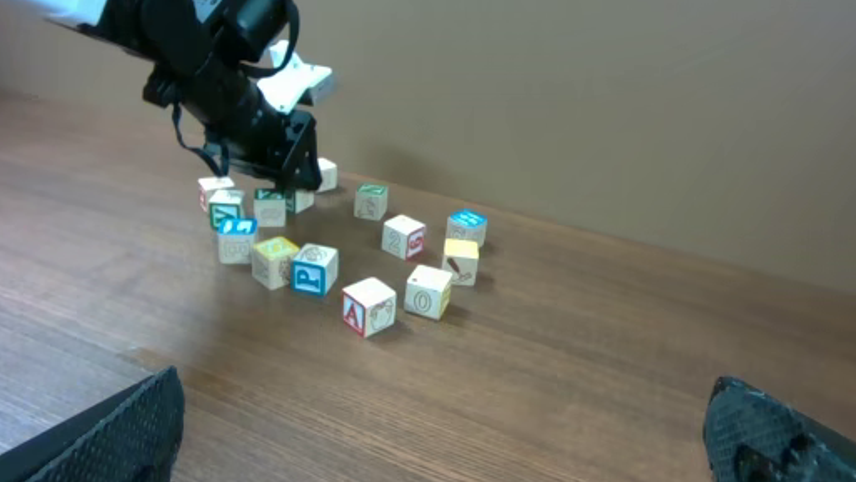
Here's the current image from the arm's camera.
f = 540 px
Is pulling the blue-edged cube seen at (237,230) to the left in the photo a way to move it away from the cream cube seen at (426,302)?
yes

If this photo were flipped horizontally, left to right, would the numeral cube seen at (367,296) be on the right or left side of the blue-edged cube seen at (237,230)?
left

